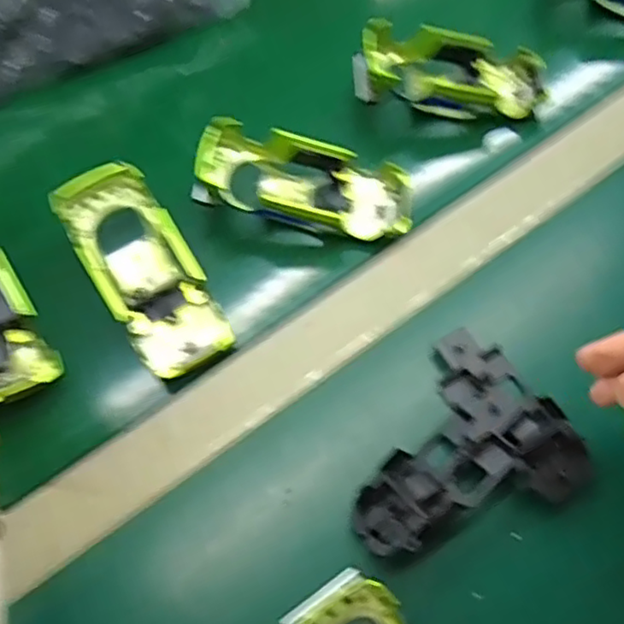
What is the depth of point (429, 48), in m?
0.442
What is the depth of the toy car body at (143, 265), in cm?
39.9
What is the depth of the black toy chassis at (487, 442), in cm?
34.0
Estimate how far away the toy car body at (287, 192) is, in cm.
42.6
